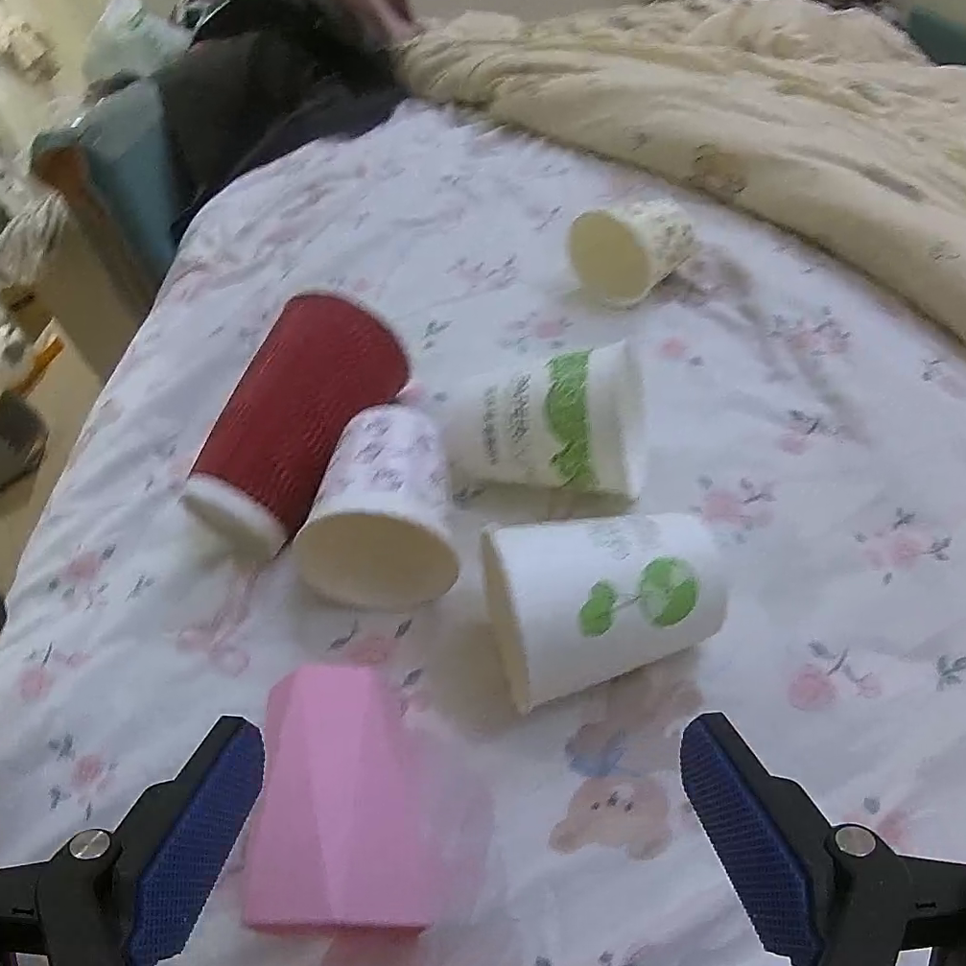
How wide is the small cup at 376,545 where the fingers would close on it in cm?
approximately 5.9 cm
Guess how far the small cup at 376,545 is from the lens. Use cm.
approximately 23.7 cm
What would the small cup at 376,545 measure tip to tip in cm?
approximately 9.0 cm
